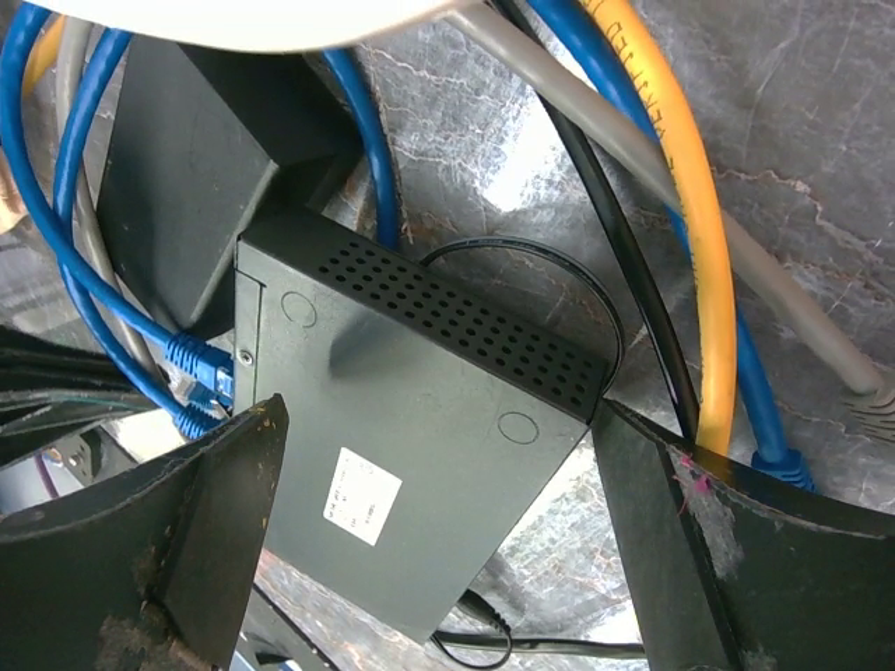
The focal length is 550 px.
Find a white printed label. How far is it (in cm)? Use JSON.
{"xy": [365, 488], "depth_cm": 17.6}
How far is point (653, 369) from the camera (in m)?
0.146
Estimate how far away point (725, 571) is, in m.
0.081
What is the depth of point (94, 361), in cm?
21.7
